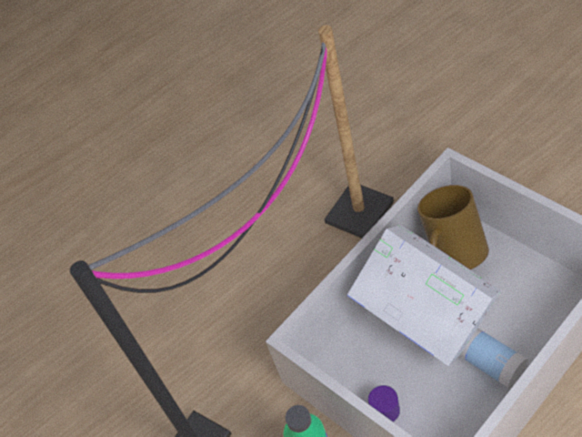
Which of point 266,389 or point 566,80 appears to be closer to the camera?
point 266,389

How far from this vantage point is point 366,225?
1379 mm

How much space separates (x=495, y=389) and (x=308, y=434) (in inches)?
11.16

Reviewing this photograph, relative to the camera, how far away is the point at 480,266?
1313mm

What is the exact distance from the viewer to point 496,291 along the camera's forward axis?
1.154 m

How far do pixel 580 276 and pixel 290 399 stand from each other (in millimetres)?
450

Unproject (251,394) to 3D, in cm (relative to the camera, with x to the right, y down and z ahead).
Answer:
(-5.6, 24.9, 125.6)

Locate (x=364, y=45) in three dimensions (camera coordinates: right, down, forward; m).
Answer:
(0.136, -0.321, 1.644)

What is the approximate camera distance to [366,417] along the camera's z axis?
1085mm

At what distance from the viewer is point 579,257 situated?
1244 mm

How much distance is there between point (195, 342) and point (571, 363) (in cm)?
53.6

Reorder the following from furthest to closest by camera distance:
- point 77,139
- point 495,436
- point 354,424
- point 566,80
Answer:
1. point 77,139
2. point 566,80
3. point 354,424
4. point 495,436

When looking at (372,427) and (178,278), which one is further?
(178,278)

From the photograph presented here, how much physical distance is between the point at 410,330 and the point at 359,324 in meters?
0.143

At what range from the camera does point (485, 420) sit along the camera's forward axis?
1171 mm

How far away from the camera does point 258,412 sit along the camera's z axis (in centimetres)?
123.7

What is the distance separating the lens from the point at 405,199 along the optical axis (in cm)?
126.3
